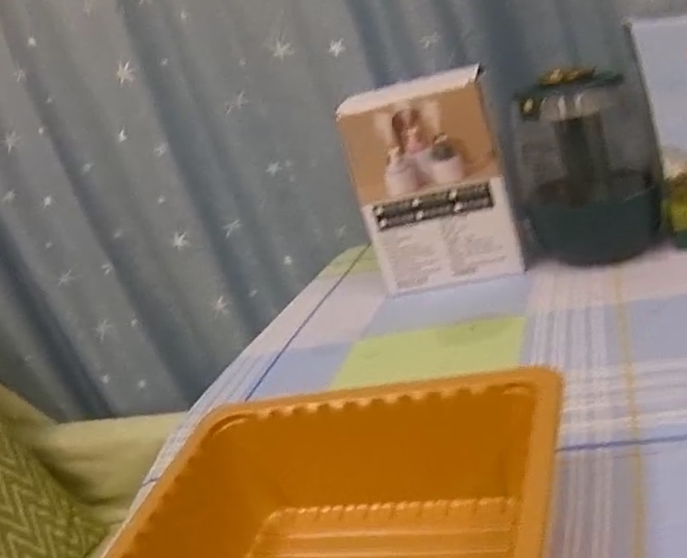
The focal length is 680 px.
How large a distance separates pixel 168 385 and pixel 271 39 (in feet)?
2.12

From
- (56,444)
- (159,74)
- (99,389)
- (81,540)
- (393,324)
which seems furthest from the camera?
(99,389)

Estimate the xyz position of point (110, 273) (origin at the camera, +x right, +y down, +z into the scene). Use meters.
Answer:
(-0.393, -0.020, 1.127)

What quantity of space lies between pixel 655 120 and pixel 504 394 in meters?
0.33

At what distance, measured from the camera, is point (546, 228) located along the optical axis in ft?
1.97

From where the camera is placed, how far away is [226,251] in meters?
1.01

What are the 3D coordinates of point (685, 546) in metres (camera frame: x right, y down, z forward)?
(0.160, 0.118, 0.274)

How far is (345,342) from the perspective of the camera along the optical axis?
602 millimetres

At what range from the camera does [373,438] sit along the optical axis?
0.37 m

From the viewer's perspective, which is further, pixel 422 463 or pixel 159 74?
pixel 159 74

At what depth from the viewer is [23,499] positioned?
98.1 centimetres

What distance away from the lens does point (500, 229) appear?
2.013ft

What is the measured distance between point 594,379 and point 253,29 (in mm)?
634

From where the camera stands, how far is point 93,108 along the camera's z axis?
0.96 m

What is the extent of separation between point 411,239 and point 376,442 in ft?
0.99

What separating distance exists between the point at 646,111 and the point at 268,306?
642 millimetres

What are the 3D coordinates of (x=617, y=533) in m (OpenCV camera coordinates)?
(0.134, 0.119, 0.298)

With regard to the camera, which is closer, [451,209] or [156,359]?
[451,209]

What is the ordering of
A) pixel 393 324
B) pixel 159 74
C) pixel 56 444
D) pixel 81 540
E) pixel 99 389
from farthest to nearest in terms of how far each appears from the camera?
pixel 99 389 → pixel 56 444 → pixel 81 540 → pixel 159 74 → pixel 393 324

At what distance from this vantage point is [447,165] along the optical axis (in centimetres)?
60.5

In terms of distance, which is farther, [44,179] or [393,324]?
[44,179]

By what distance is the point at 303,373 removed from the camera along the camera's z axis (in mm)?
574

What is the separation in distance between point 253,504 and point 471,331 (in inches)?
9.12
